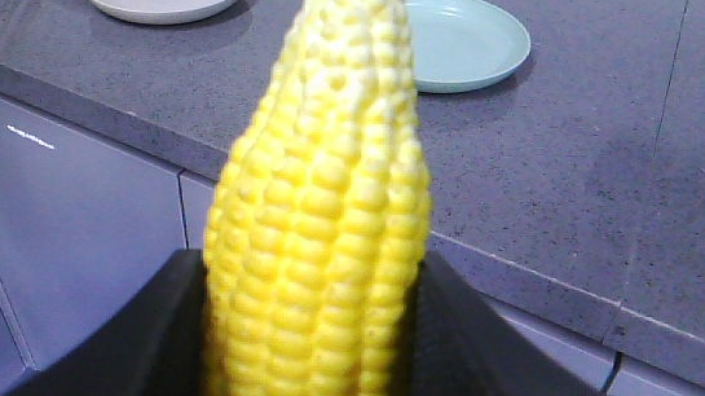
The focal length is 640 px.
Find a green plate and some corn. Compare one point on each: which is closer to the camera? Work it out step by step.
Green plate: pixel (471, 44), depth ≈ 70.7 cm
Corn: pixel (318, 228), depth ≈ 10.0 cm
Compare the depths: 10.0 < 70.7
Answer: corn
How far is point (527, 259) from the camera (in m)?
0.471
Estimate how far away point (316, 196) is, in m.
0.101
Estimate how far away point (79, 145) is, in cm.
70.1
